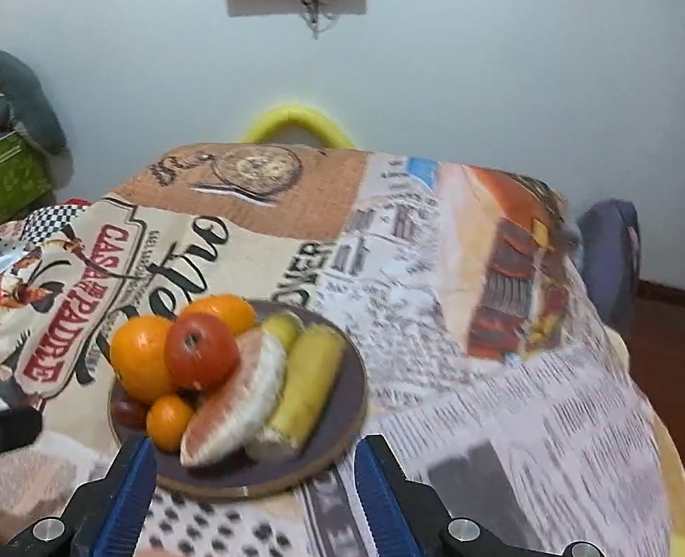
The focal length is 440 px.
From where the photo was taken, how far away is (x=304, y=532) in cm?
23.2

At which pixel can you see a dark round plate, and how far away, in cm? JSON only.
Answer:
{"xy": [336, 430], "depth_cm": 27.9}

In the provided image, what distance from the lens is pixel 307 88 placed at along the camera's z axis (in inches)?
50.46

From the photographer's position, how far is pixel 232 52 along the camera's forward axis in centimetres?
122.3

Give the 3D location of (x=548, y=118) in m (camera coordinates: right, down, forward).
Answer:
(0.682, -0.525, 1.237)

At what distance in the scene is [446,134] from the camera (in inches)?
52.04

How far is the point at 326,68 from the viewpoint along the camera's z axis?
4.076 feet

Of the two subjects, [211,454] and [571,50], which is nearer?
[211,454]

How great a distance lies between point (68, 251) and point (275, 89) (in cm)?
102.6

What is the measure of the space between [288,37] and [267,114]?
0.267 meters

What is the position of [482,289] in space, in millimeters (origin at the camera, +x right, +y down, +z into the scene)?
(148, 8, 443)

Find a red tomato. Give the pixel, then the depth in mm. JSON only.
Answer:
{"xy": [202, 352], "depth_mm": 249}

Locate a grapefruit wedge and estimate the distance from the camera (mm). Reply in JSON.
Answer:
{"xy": [241, 398], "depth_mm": 248}

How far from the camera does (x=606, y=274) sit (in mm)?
1195

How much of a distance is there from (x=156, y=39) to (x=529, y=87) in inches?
46.58

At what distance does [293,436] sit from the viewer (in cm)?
25.6

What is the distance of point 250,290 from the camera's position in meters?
0.443

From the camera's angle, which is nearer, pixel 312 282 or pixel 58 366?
pixel 58 366

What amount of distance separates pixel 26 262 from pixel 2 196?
1188 mm

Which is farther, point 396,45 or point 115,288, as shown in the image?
point 396,45
